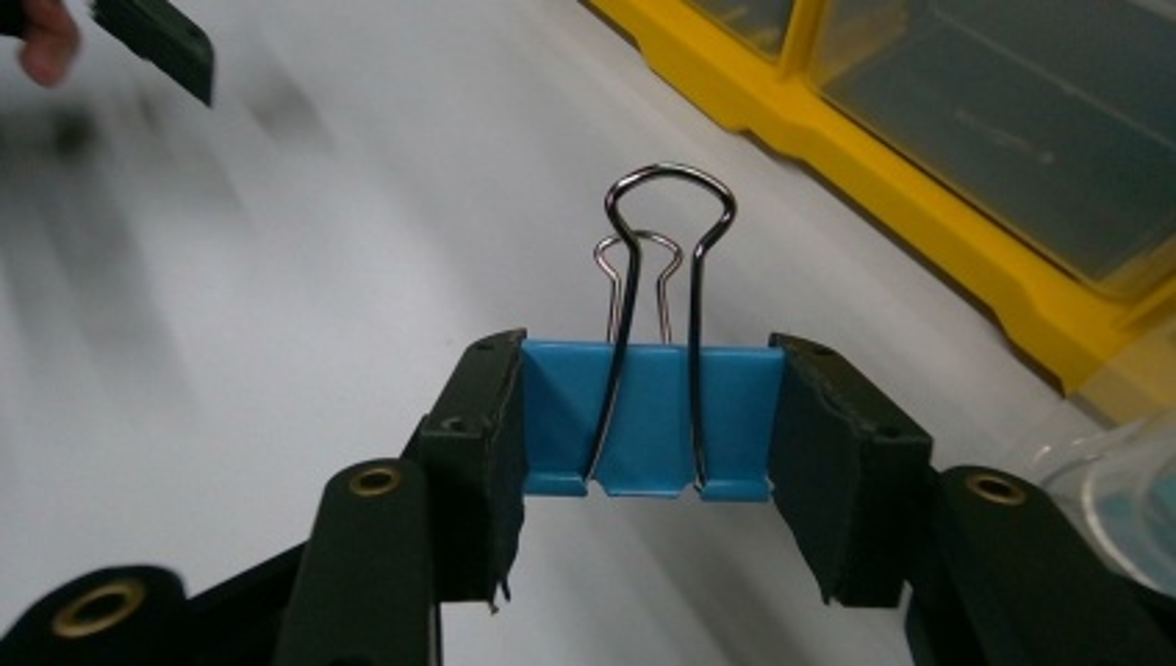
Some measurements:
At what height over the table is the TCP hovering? 0.062m
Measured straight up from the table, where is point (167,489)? 0.000m
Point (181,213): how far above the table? 0.000m
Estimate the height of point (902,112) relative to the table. 0.036m
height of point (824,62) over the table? 0.036m
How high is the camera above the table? 0.164m
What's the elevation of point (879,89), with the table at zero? 0.039m
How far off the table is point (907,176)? 0.023m
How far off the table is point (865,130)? 0.023m
